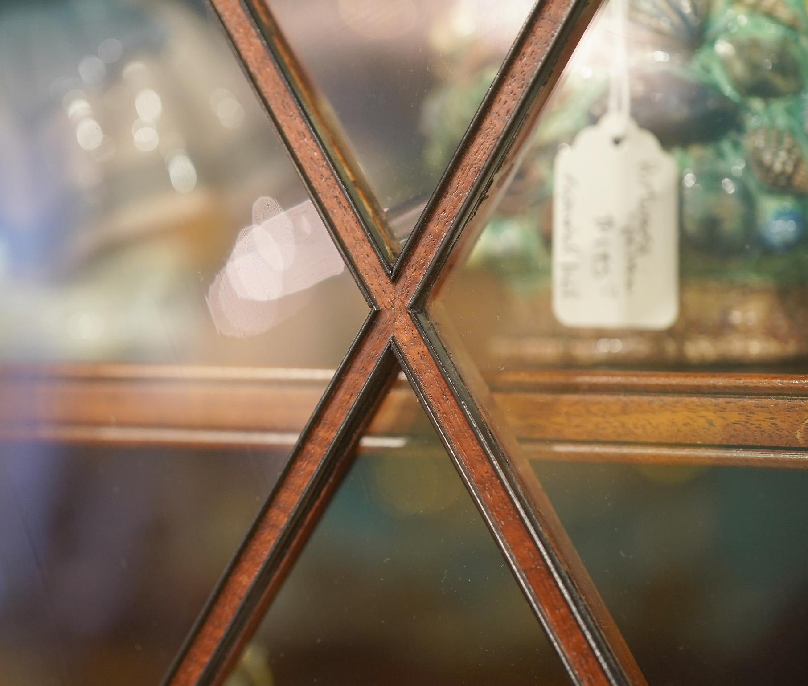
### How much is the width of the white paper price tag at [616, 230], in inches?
Around 1.0 in, I'd say.

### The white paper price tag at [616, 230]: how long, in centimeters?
4.5 cm, roughly.

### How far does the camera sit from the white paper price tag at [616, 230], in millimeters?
209 mm, roughly.

